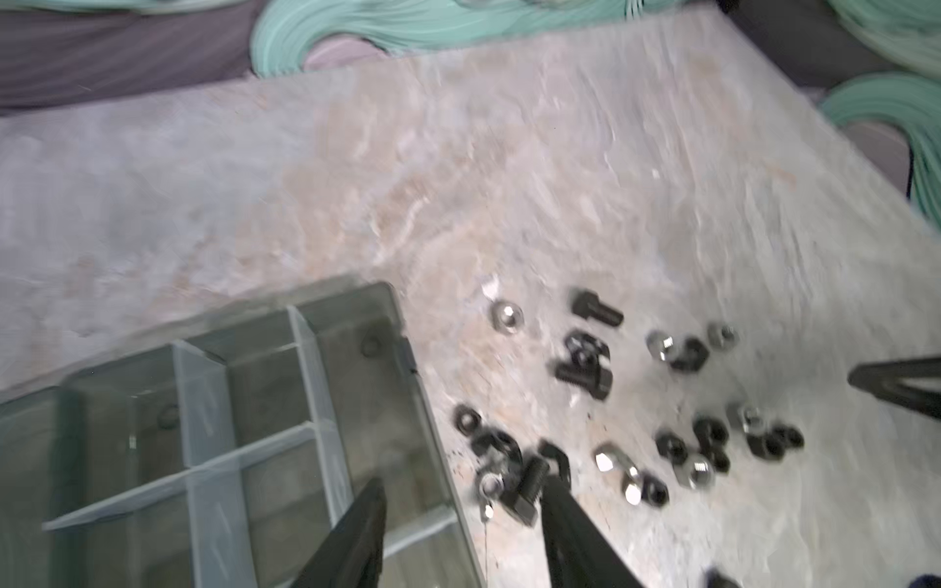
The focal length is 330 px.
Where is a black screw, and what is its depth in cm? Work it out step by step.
Pixel: (589, 307)
Endpoints: (575, 299), (622, 321)
Size in pixels = √((622 − 575)² + (321 − 299)²) = 52 px
True size ≈ 4.6 cm
Distance from the camera = focal length × true size / size in pixels = 330 × 4.6 / 52 = 29.2 cm
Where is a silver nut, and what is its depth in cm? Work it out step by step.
Pixel: (694, 472)
Endpoints: (681, 484), (711, 463)
Size in pixels = √((711 − 681)² + (484 − 463)²) = 37 px
True size ≈ 2.8 cm
Distance from the camera = focal length × true size / size in pixels = 330 × 2.8 / 37 = 25.0 cm
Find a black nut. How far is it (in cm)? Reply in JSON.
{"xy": [671, 446], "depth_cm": 26.5}
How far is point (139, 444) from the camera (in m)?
0.222
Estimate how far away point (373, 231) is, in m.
0.308
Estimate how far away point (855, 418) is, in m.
0.297
